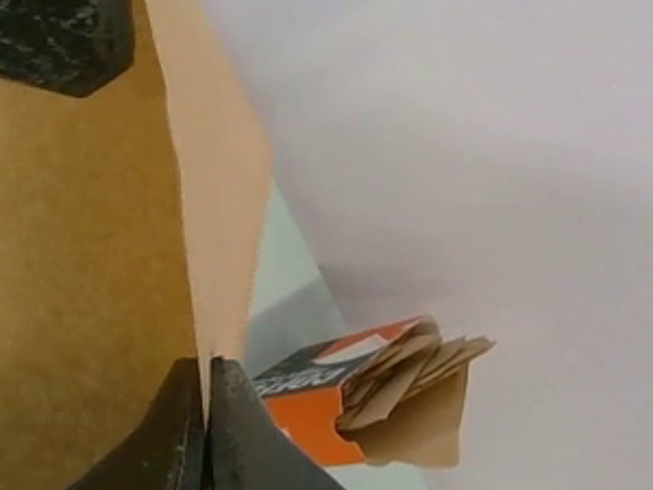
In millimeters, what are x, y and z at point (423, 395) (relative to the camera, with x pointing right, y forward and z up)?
(63, 573, -100)

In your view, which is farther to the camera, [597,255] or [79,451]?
[597,255]

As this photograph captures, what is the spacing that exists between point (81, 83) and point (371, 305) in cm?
66.3

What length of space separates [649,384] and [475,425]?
155 millimetres

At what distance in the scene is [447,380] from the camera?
0.578m

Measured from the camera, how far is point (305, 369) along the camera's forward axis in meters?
0.632

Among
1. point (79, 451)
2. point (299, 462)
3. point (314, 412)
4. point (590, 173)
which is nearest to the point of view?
point (299, 462)

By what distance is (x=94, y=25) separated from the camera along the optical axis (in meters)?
0.108

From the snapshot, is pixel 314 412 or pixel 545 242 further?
pixel 545 242

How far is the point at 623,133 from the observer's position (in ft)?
2.025

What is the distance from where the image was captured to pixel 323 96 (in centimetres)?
72.6

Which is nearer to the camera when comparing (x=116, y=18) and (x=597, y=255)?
(x=116, y=18)

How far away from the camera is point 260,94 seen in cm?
75.8

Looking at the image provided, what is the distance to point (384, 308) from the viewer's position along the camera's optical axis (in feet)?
2.522

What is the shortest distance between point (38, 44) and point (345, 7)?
0.602 m

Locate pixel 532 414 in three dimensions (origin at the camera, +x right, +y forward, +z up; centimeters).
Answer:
(16.9, 73.1, -14.2)

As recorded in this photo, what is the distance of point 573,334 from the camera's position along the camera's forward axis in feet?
2.254

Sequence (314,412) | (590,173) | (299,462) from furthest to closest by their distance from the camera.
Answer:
(590,173) > (314,412) > (299,462)

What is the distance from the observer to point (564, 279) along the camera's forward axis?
675 millimetres

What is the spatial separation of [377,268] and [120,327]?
0.634 meters

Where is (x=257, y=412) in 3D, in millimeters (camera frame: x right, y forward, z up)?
(-9, 113, -22)

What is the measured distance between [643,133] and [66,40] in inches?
22.07

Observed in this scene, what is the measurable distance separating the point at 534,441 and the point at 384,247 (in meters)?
0.206
